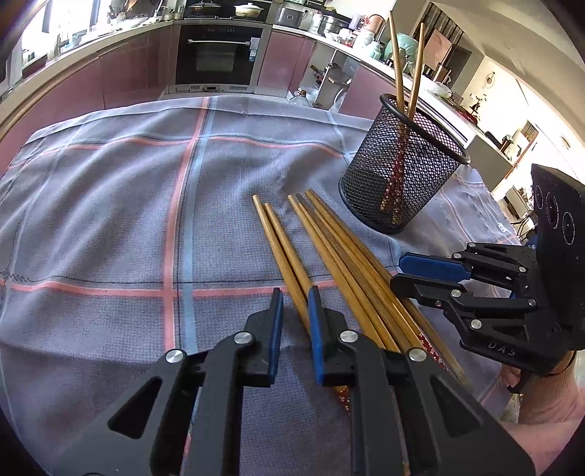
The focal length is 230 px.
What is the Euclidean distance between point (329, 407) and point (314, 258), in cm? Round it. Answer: 10
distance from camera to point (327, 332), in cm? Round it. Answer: 8
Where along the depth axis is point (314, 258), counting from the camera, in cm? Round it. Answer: 15
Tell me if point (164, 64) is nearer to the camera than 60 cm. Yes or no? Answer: no
